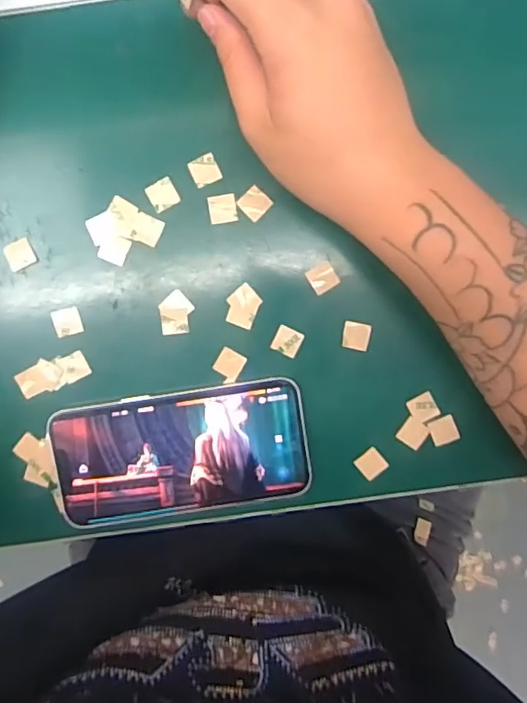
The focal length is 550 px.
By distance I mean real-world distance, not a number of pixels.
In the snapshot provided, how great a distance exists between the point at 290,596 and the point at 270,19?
0.283m

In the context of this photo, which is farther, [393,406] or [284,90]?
[393,406]

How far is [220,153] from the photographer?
1.009ft

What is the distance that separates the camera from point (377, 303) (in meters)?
0.317

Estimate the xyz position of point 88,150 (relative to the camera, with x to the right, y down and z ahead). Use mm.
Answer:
(-97, -112, 307)

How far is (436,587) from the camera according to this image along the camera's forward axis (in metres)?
0.506

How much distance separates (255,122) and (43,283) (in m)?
0.154

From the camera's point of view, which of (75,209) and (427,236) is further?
(75,209)

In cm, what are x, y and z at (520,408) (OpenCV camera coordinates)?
(12.7, 2.8, 27.3)

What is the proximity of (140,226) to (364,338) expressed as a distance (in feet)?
0.466

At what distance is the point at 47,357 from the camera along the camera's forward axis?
321mm

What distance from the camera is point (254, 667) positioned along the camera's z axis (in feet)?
0.909

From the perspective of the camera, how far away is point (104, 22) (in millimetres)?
296

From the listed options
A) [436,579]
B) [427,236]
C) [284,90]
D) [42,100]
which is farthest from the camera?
[436,579]

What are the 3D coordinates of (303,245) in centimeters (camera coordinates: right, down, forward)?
(2.2, -6.0, 31.4)

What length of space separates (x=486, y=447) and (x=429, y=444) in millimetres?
33

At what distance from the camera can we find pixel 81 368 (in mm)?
322

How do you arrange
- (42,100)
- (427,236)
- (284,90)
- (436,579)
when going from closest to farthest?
1. (284,90)
2. (427,236)
3. (42,100)
4. (436,579)

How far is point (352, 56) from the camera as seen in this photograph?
0.741ft

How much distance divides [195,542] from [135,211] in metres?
0.207

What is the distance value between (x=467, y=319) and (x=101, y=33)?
0.243m

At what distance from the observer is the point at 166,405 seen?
1.040 ft
